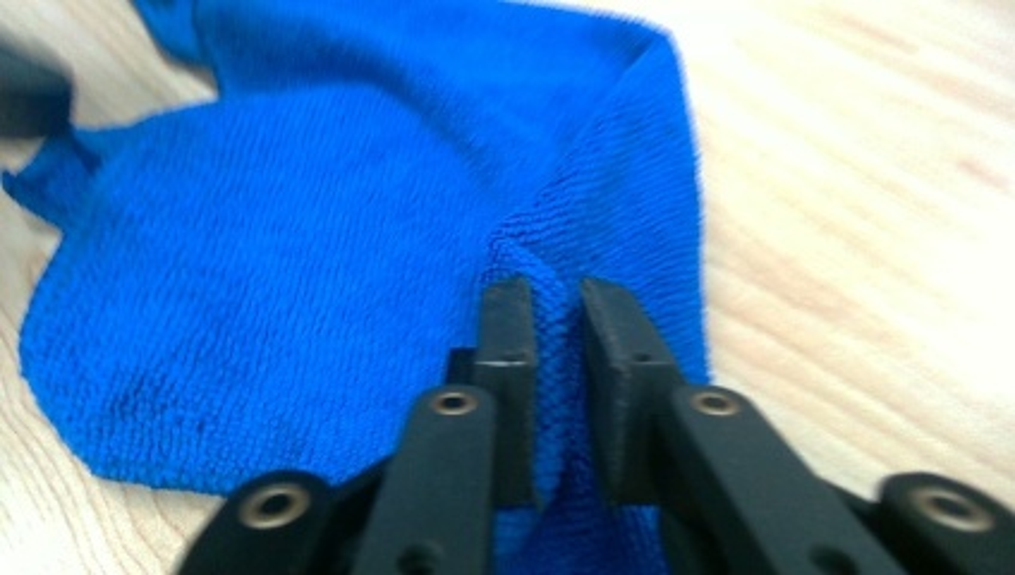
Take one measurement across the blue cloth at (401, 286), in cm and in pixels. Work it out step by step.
Actual size ~ 13.6 cm
Opposite edges: (39, 286), (700, 286)
Size in pixels = 700 - 39 = 661 px
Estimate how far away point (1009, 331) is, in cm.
14.2
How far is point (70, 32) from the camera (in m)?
0.191
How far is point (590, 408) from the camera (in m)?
0.089
